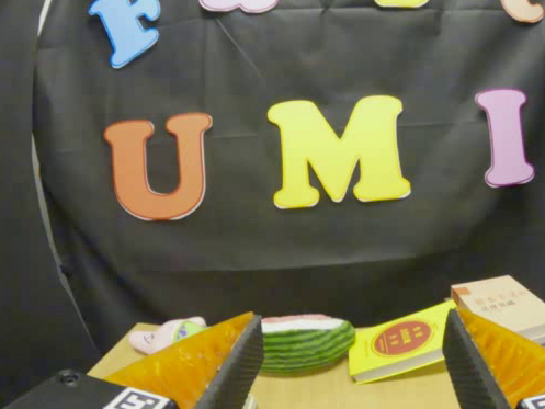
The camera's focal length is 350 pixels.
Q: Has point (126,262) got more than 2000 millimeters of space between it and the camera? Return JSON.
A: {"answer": false}
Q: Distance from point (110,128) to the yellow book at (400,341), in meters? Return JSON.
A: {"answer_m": 0.976}
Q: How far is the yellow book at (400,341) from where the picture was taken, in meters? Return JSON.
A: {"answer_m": 0.656}
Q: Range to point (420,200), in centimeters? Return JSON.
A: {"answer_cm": 84.5}
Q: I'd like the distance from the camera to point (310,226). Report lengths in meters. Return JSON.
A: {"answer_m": 0.893}
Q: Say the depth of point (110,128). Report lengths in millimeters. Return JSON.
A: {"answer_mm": 937}
